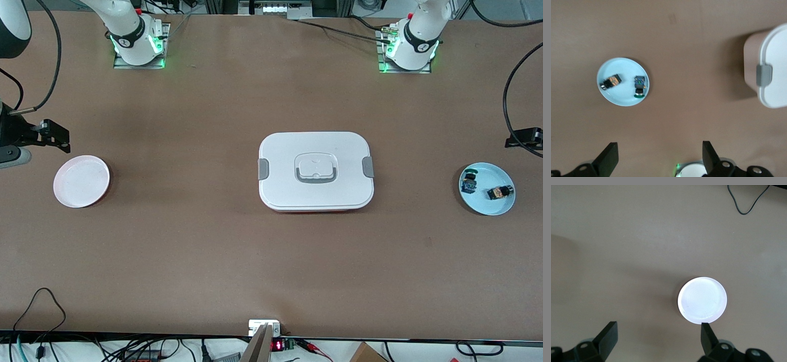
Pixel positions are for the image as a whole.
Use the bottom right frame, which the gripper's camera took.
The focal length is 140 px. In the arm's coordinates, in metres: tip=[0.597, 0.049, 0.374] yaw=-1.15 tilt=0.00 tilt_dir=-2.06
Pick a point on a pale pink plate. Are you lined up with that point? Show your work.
Pale pink plate: pixel (702, 301)
Going straight down, the gripper lands at: (666, 278)
Error right in the image ≈ 0.138 m
Error up in the image ≈ -0.090 m
Image right, in the arm's axes = (cos(yaw), sin(yaw)) = (cos(-1.15), sin(-1.15)) = (0.408, -0.913)
Image up, in the arm's axes = (-sin(yaw), cos(yaw)) = (0.913, 0.408)
Move = error right * image right + error up * image up = 0.138 * (0.408, -0.913) + (-0.090) * (0.913, 0.408) = (-0.026, -0.163) m
Goal = tip + move = (0.597, 0.049) + (-0.026, -0.163) = (0.571, -0.114) m
Distance to move = sqrt((-0.026)^2 + (-0.163)^2) = 0.165 m
Lined up (within 0.02 m)? 0.165 >= 0.02, so no
